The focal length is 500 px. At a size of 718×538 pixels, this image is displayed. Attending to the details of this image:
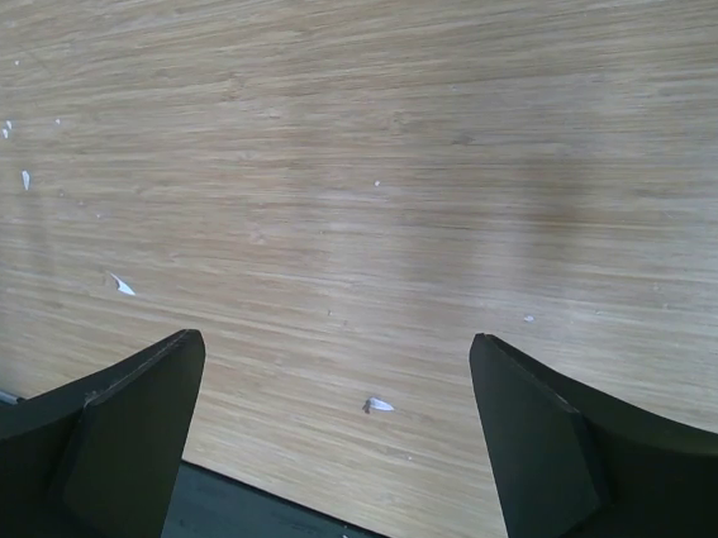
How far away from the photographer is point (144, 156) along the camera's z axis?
1.091 feet

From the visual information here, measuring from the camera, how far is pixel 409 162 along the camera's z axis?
250 mm

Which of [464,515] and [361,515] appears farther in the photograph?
[361,515]

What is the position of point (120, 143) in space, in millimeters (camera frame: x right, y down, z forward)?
(-166, -87, 340)

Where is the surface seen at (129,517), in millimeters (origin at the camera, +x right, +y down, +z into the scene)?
(-46, 50, 96)

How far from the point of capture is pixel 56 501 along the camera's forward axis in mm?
71

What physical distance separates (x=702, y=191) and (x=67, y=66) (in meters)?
0.391

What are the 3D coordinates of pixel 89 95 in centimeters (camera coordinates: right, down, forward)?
(-19.1, -12.2, 34.4)

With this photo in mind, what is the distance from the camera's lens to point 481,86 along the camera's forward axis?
8.94 inches

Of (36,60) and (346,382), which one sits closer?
(346,382)

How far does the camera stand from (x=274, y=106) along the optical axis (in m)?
0.278

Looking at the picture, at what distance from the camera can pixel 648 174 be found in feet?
0.676

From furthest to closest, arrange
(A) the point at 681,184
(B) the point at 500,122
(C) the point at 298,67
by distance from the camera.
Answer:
1. (C) the point at 298,67
2. (B) the point at 500,122
3. (A) the point at 681,184

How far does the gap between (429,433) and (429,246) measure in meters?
0.108

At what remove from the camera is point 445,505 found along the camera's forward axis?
0.944ft

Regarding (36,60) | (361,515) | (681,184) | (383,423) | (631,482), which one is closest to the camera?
(631,482)

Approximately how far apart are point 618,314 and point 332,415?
0.174m

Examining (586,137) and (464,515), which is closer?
(586,137)

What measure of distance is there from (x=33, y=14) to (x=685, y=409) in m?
0.470

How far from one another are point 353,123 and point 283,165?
0.166 feet

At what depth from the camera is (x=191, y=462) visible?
0.387 m

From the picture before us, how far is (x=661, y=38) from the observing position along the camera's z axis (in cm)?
19.4

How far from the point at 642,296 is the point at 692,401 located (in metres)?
0.051
